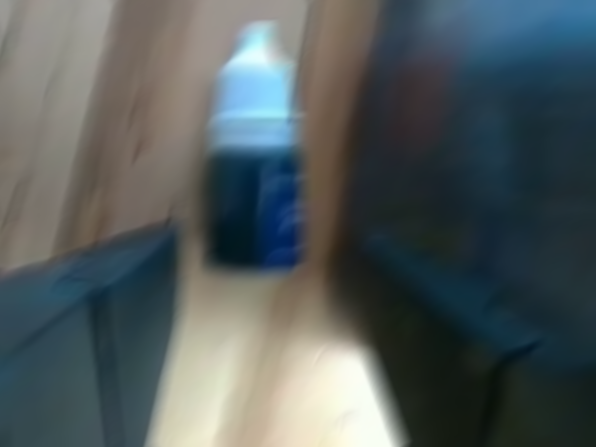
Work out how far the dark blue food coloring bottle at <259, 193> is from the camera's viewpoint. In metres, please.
Around 0.106 m

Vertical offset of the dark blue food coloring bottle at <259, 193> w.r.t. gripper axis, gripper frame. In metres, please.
Up: 0.011 m

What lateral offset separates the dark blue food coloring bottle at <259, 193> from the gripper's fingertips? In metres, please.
Left: 0.003 m

